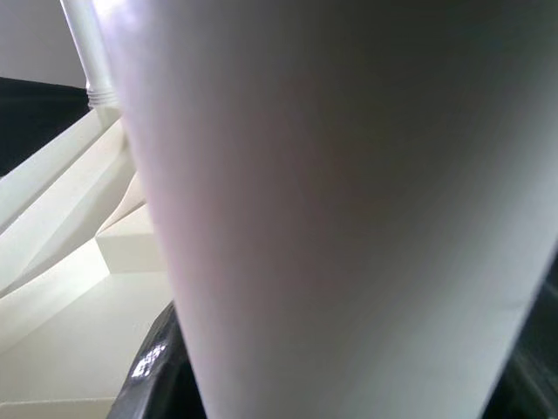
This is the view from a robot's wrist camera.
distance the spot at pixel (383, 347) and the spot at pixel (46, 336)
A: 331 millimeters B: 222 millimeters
B: 222 millimeters
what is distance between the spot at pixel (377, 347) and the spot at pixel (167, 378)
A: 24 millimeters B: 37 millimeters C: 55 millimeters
B: 37 millimeters
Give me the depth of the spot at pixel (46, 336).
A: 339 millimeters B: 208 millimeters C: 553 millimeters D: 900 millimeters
B: 208 millimeters
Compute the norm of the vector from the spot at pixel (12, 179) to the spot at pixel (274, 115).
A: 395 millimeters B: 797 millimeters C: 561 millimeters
A: 395 millimeters
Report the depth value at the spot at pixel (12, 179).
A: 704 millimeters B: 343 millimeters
B: 343 millimeters
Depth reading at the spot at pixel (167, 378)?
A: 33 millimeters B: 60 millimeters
B: 60 millimeters
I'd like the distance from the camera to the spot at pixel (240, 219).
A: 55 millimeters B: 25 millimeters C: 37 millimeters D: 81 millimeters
A: 55 millimeters
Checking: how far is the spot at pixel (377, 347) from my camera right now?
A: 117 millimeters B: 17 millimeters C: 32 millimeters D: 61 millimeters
D: 61 millimeters
